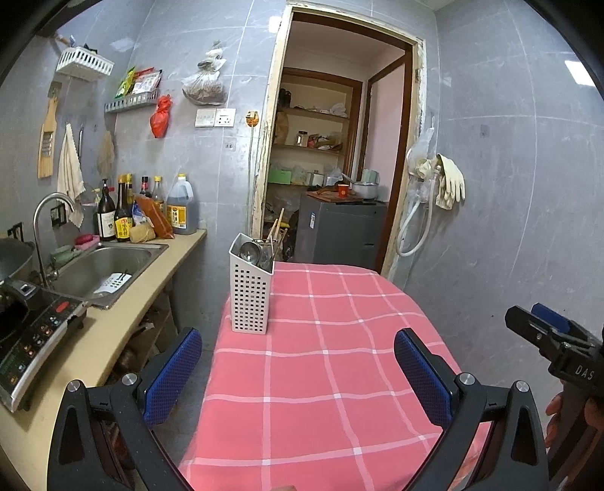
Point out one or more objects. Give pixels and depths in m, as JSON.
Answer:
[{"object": "table", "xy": [339, 377], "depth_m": 0.346}, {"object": "white perforated caddy", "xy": [249, 298], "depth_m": 0.407}, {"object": "utensils", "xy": [255, 250], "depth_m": 0.457}]

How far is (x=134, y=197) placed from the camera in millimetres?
720

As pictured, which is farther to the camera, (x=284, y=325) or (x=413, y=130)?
(x=413, y=130)

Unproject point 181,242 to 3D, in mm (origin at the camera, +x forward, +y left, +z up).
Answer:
(814, 450, 80)

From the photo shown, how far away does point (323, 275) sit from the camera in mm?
681

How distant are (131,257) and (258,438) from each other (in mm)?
786

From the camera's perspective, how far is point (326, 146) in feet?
6.883

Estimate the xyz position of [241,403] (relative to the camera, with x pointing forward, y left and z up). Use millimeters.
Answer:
(277, 80, -196)

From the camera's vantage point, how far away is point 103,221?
683 millimetres

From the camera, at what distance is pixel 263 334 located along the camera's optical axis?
0.443m

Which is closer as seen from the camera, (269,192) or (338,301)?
(338,301)

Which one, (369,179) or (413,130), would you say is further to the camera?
(369,179)

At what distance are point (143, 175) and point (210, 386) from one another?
0.988 m

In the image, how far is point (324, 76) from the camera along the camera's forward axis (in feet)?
5.592

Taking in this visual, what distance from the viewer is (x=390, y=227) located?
1.176 metres

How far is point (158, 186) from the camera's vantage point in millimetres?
865

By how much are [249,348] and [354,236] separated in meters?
1.237

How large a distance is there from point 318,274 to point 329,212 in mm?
807
